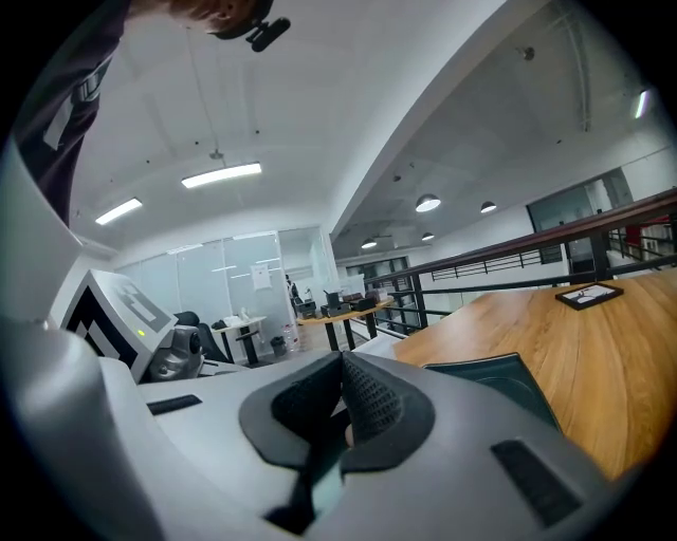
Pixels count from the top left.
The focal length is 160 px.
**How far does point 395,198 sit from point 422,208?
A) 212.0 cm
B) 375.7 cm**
A

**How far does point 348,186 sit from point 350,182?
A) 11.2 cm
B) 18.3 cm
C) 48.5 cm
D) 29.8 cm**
A

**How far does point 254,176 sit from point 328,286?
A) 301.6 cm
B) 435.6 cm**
A

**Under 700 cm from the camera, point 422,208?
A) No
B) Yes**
B

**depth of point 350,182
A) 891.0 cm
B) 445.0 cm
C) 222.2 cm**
C

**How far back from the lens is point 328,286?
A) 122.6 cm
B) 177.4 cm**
B

